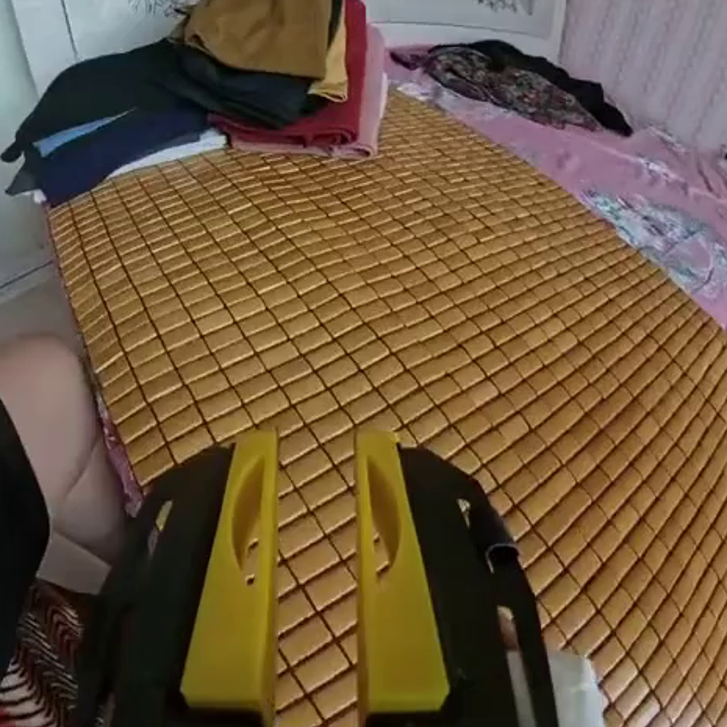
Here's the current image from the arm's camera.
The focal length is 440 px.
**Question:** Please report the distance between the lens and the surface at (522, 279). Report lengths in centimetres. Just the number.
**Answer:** 56.0

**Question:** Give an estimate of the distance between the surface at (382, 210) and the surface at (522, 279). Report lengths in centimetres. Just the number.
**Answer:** 21.2

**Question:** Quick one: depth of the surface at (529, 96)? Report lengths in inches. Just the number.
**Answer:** 39.9

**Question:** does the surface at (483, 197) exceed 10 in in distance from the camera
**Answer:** yes

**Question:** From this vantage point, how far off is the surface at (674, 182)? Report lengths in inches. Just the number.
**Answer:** 38.6

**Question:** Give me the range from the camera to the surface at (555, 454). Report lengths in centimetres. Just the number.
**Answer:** 40.4

